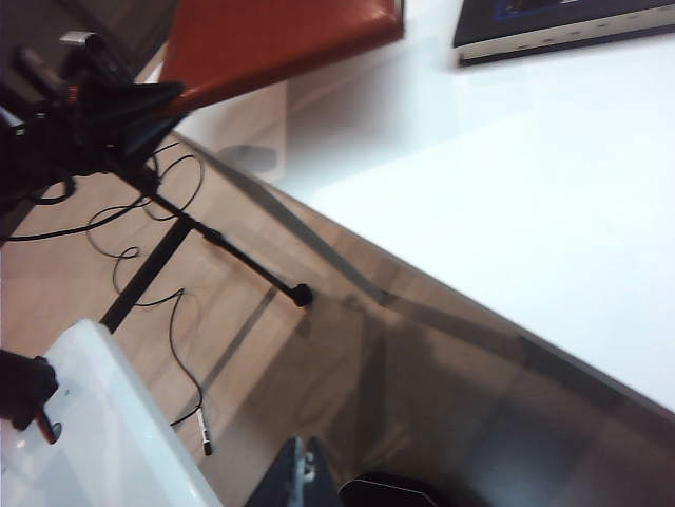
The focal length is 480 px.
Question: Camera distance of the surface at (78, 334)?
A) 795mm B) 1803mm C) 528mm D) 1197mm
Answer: C

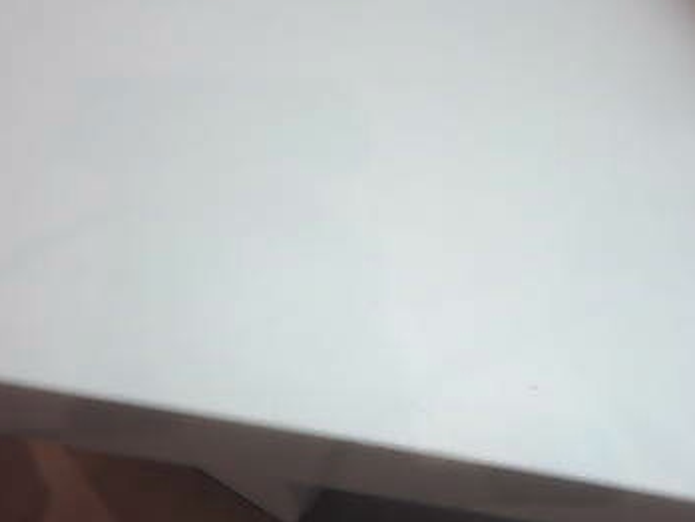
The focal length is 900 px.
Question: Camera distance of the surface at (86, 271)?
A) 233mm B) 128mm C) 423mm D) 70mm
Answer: A

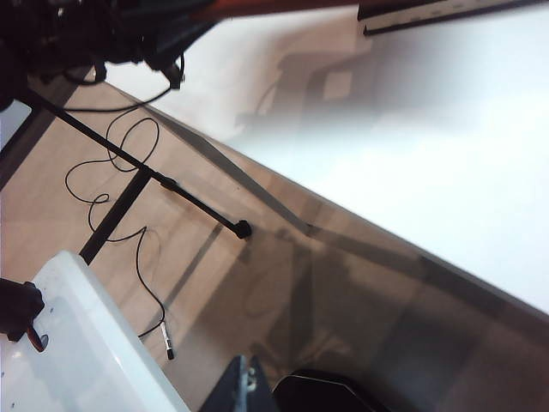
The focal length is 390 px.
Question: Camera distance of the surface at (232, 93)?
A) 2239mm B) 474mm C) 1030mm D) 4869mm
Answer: B

